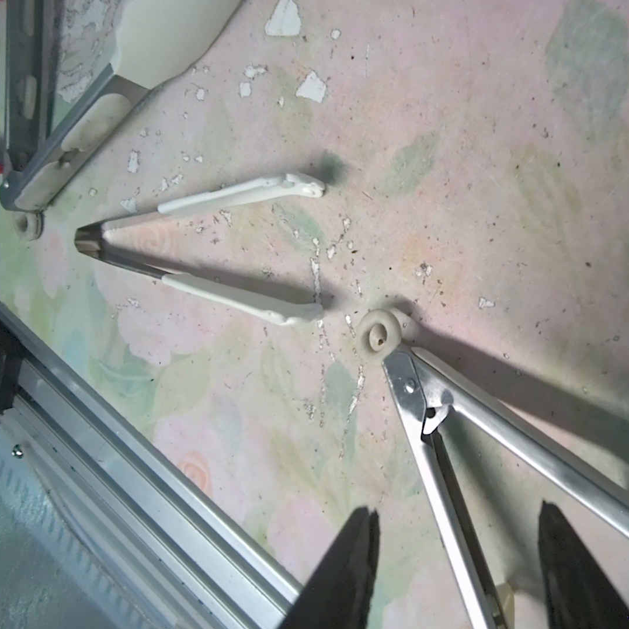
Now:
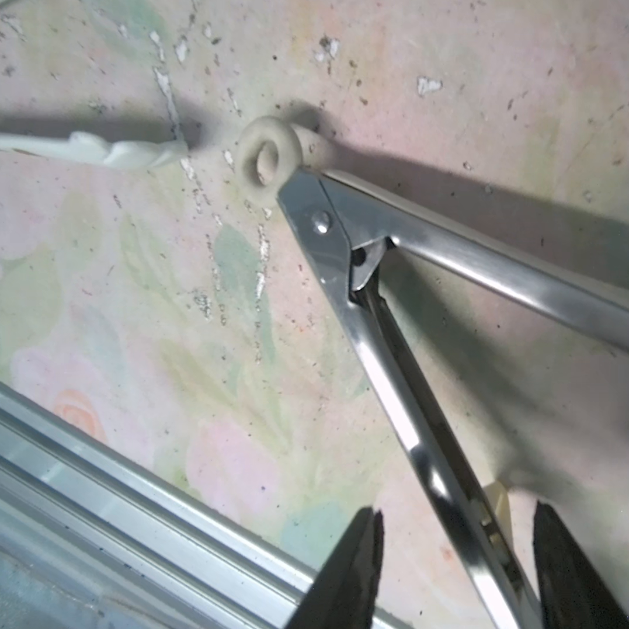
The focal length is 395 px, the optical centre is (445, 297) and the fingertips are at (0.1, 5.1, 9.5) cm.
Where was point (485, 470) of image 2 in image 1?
[498, 572]
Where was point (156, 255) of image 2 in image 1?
[284, 371]
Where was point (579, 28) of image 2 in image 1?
[583, 290]
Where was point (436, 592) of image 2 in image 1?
out of view
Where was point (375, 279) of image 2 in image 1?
[438, 426]
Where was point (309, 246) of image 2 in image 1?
[399, 398]
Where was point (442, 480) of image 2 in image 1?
[468, 575]
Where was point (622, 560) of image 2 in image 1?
out of view
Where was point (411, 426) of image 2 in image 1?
[450, 530]
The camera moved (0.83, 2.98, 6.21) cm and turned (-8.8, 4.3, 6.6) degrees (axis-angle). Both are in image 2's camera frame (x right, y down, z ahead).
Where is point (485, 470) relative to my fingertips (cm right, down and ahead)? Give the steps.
Same point in image 1: (498, 572)
Lens distortion: small, but non-square pixels can throw off triangulation
Estimated depth ~ 13.9 cm
Right of the camera ~ 1.4 cm
Down from the camera ~ 5.7 cm
Offset = (right, down, depth) - fingertips = (1.4, 5.7, 13.9) - (0.1, 5.1, 9.5) = (1.3, 0.6, 4.4) cm
Between the fingers? no
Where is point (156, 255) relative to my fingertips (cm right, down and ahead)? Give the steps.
Same point in image 1: (284, 371)
Lens distortion: small
Without the rotation = (284, 371) rotated by (8.8, -4.3, -6.6) degrees = (258, 331)
Disparity in x = 258 - 156 = 102 px
Pixels from centre = 258 - 445 = -187 px
Depth = (focal length * move right - pixels from centre * move ahead) / disparity = (395 * 0.83 - (-187) * 6.21) / 102 = (327.85 - (-1161.27)) / 102 = 1489.12 / 102 = 14.6 cm
Right of the camera = (x - centre x) * depth / focal length = (156 - 445) * 14.6 / 395 = -10.7 cm
Down from the camera = (y - centre y) * depth / focal length = (255 - 297) * 14.6 / 395 = -1.6 cm
Offset = (right, down, depth) - fingertips = (-10.7, -1.6, 14.6) - (0.1, 5.1, 9.5) = (-10.8, -6.7, 5.1) cm
Between the fingers? no
